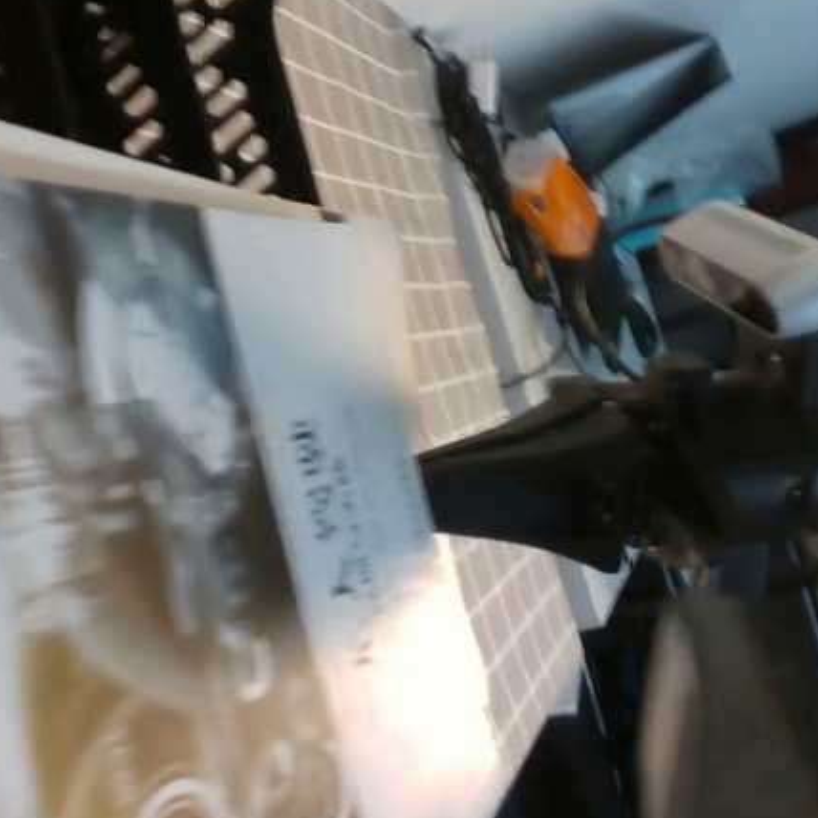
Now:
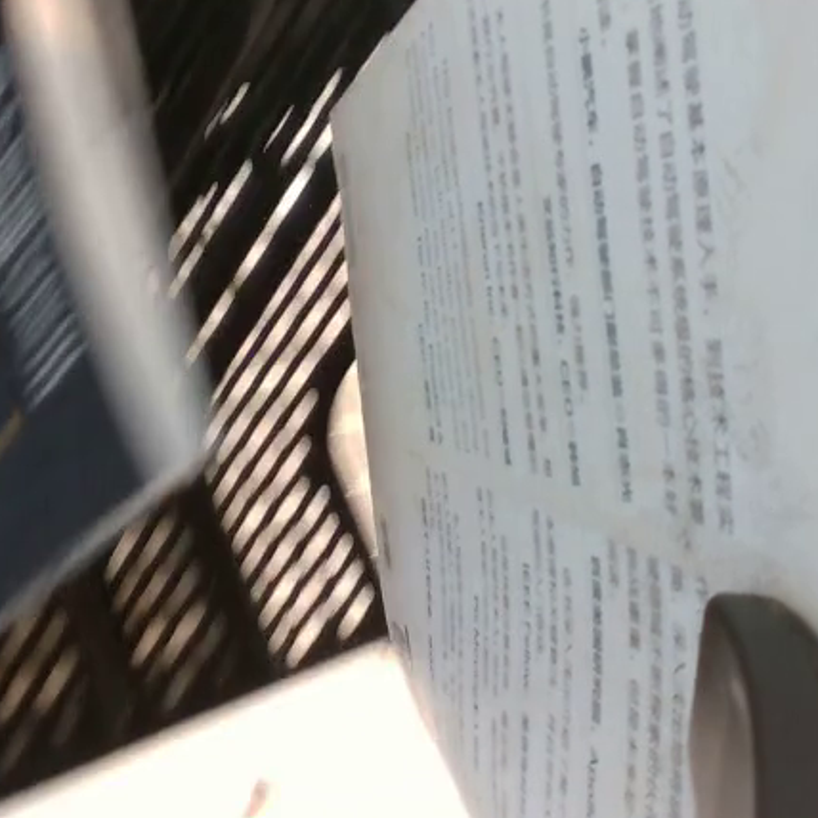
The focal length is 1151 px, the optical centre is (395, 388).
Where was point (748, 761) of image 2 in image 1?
on the gripper
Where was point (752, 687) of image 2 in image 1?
on the gripper
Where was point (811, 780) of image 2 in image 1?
on the gripper
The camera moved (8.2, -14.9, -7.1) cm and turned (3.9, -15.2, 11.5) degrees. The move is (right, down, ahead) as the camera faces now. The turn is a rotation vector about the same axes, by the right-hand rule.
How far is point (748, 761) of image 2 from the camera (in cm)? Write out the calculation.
Match in image 1: it moves with the camera, so can't triangulate
Depth ~ 8.2 cm
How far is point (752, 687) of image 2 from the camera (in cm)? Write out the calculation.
Match in image 1: it moves with the camera, so can't triangulate
Depth ~ 9.1 cm
